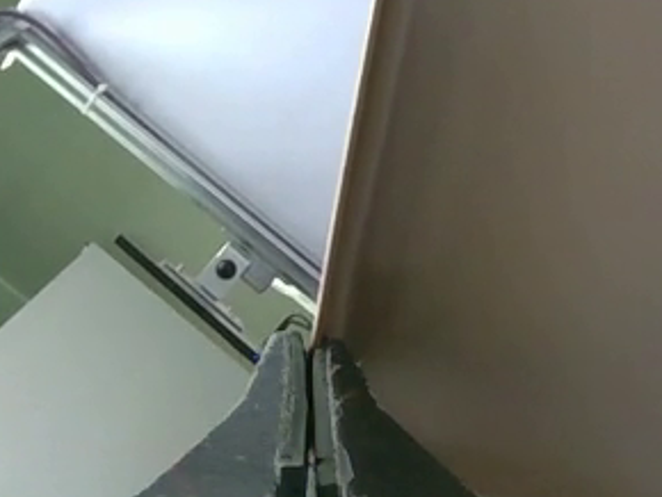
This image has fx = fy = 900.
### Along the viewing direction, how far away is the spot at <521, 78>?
It's about 0.125 m away.

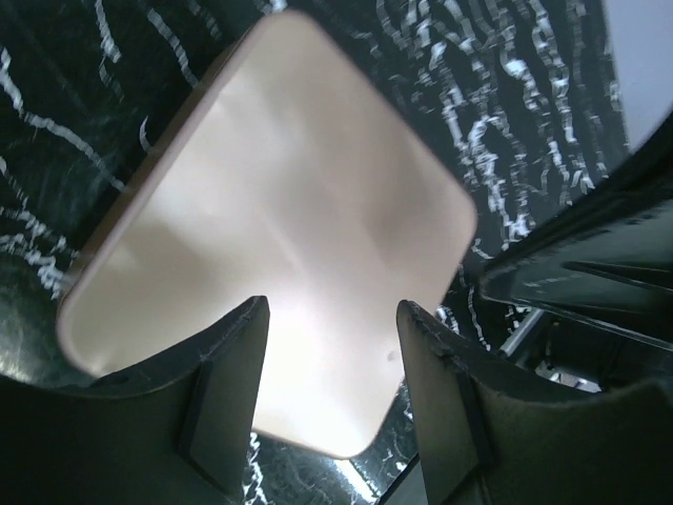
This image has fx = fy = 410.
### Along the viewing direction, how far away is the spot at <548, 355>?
It's about 0.444 m away.

